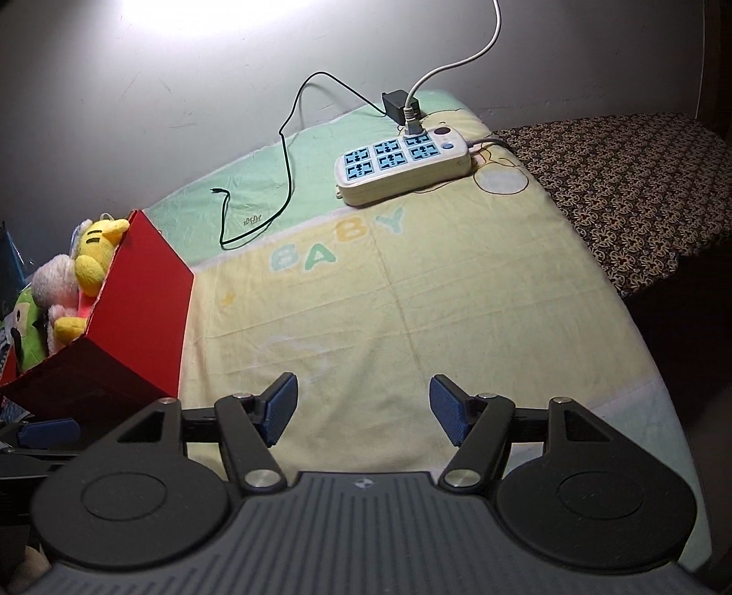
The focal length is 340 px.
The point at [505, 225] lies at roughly 32.0 centimetres from the camera.
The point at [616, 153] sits 51.7 centimetres from the camera.
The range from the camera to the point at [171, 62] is 44.9 centimetres.
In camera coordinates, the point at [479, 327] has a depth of 26.5 centimetres.
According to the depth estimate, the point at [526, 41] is 49.6 centimetres from the camera.
